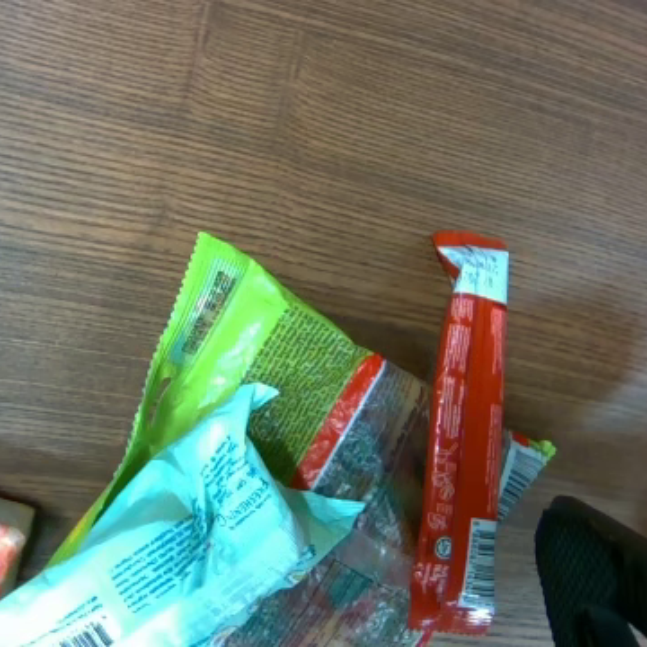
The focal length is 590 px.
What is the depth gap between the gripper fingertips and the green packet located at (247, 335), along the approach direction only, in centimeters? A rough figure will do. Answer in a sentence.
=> Counting only the direction the gripper points, the green packet located at (247, 335) is ahead of the jaw tips by 12cm.
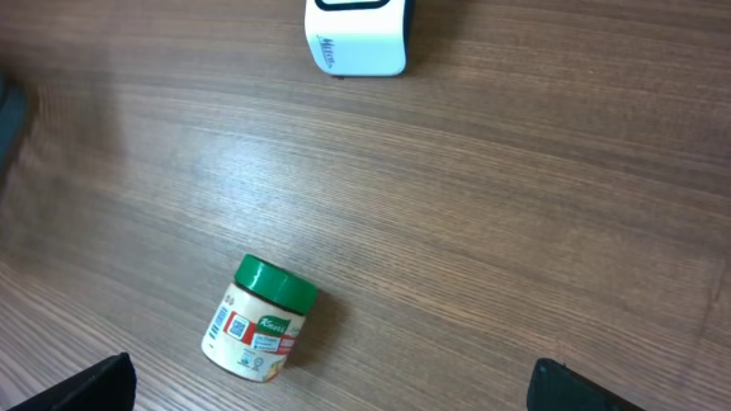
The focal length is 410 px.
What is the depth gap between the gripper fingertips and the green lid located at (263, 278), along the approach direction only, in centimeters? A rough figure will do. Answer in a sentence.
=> Counting only the direction the gripper points, the green lid located at (263, 278) is ahead of the jaw tips by 19cm.
